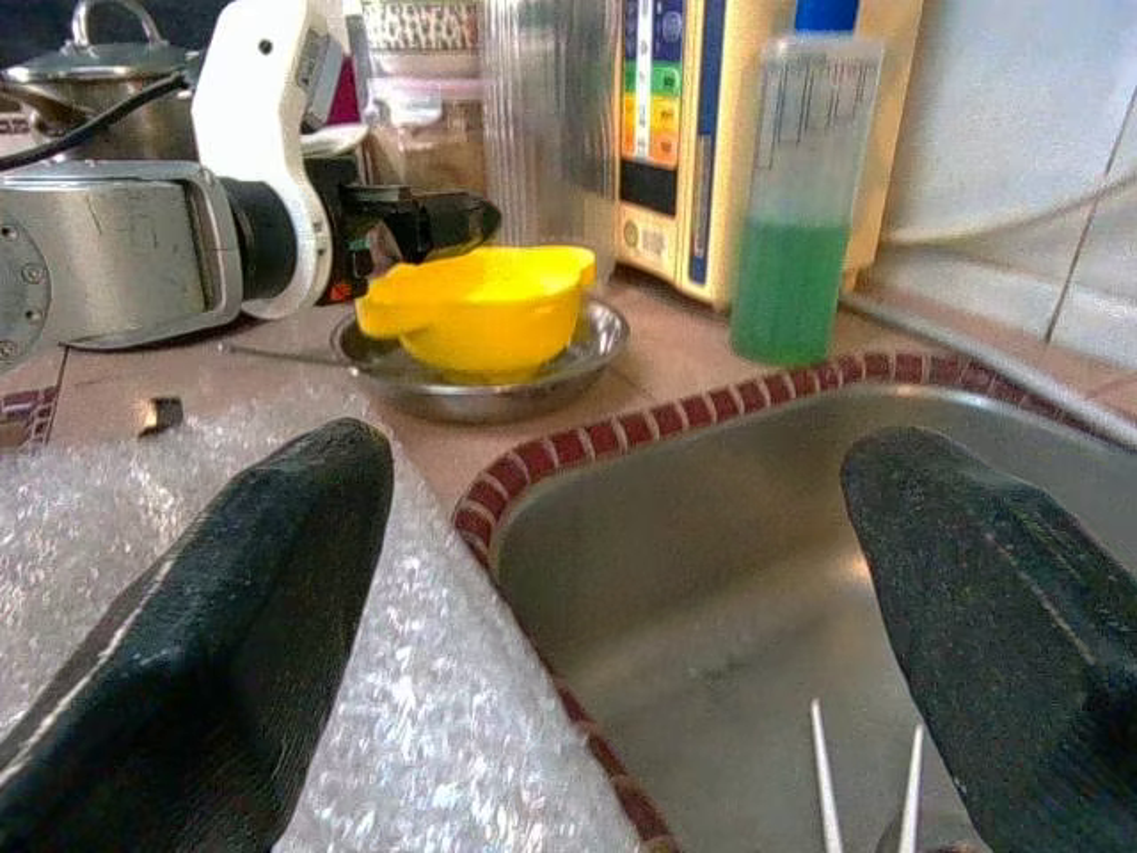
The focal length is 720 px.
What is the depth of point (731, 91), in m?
0.390
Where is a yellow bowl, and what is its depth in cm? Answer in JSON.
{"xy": [484, 315], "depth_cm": 33.8}
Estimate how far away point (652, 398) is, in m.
0.379
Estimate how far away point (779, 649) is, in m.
0.422
